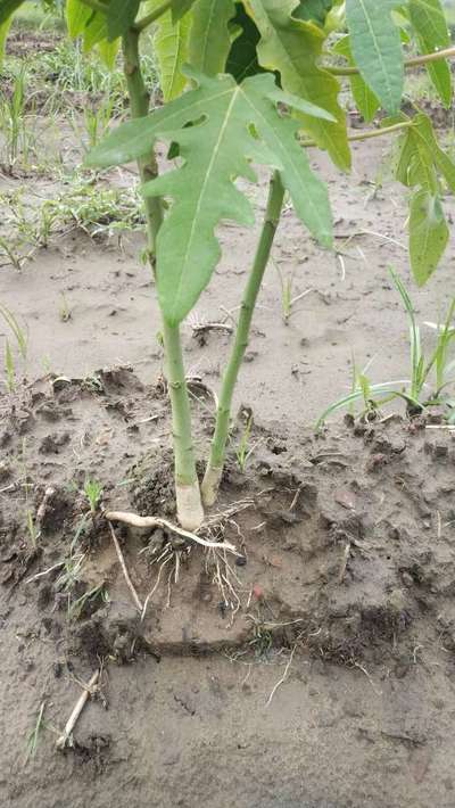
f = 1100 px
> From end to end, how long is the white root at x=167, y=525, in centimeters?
It's about 12.5 cm long.
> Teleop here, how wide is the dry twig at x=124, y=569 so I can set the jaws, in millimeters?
I'd say 4 mm.
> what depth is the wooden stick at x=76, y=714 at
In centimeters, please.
About 91.7 cm.
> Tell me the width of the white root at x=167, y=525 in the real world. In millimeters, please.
Around 7 mm across.
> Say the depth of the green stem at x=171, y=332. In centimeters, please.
The camera is 86.3 cm from the green stem at x=171, y=332.
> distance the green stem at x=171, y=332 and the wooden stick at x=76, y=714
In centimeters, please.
Best guess: 32.9 cm.
